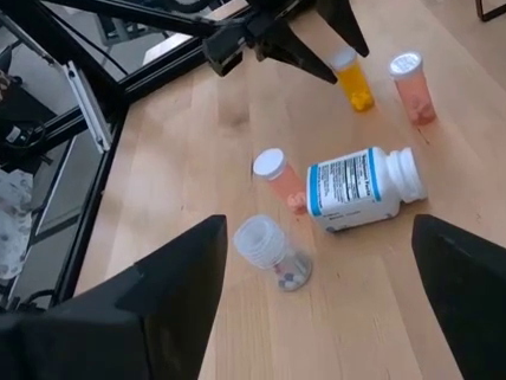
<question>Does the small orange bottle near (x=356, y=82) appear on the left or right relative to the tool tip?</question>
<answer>right</answer>
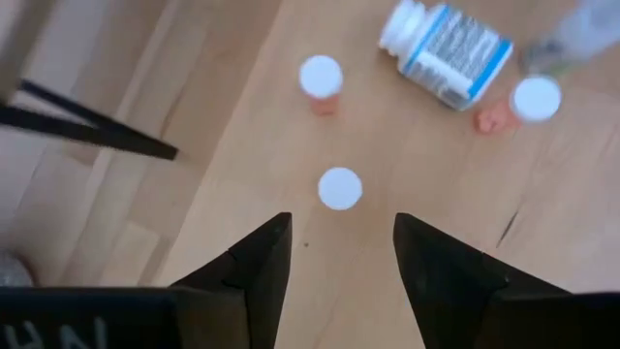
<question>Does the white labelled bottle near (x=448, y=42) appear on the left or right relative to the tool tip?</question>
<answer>right</answer>
